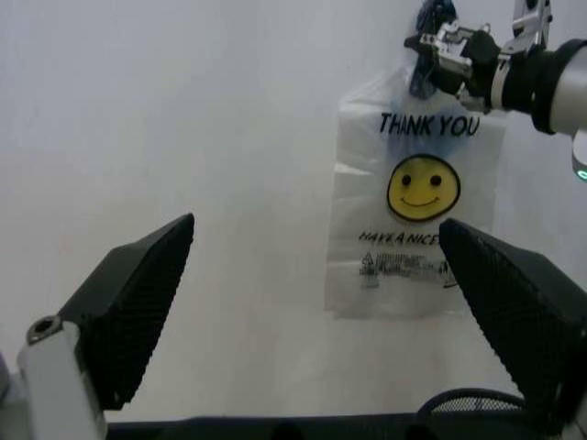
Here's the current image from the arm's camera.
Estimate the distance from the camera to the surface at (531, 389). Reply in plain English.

It's about 8.2 cm away.

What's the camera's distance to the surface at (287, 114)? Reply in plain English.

Roughly 47.4 cm.

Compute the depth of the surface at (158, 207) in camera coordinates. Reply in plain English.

Depth: 49.2 cm.

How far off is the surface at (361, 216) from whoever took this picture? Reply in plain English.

That's 49.9 cm.

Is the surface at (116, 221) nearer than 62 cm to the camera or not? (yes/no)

yes

